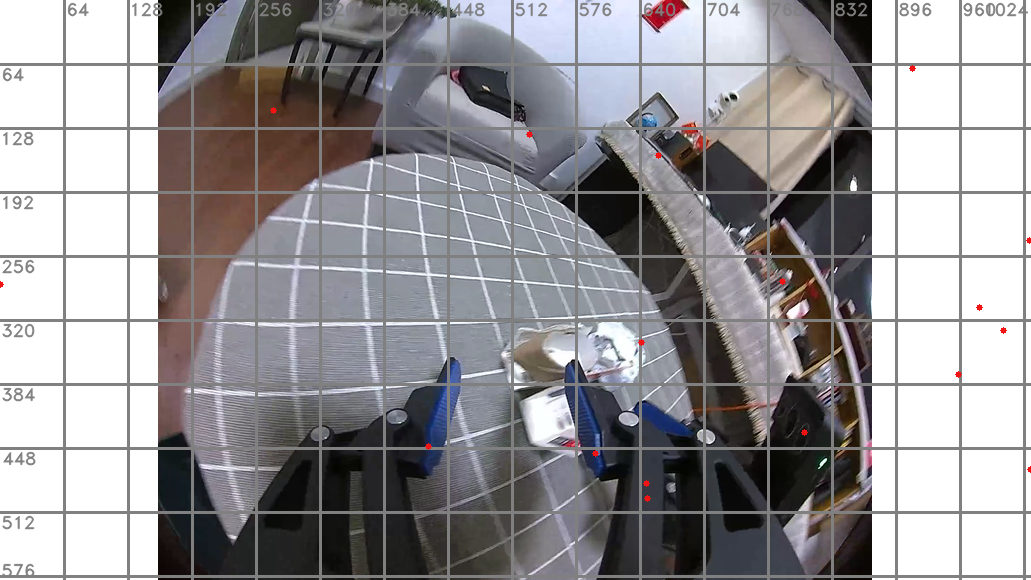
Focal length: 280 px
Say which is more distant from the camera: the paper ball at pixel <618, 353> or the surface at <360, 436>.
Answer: the paper ball at pixel <618, 353>
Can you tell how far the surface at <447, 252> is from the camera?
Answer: 7.1 inches
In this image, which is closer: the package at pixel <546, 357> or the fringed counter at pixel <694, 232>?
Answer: the package
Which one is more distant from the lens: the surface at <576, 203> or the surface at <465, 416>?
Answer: the surface at <576, 203>
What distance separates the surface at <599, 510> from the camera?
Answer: 5.6 inches
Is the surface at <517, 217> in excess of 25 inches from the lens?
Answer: nope
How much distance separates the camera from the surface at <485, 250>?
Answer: 8.1 inches
